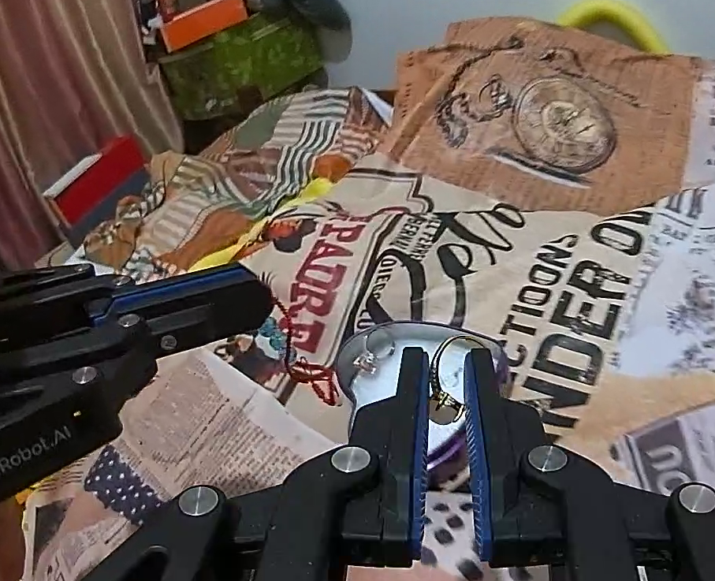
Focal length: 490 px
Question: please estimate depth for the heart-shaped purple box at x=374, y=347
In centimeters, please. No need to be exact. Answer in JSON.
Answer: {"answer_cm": 30}

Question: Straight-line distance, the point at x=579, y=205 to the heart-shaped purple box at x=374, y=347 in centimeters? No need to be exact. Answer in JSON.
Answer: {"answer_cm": 30}

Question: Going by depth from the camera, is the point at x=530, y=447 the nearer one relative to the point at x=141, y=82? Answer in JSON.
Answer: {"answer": true}

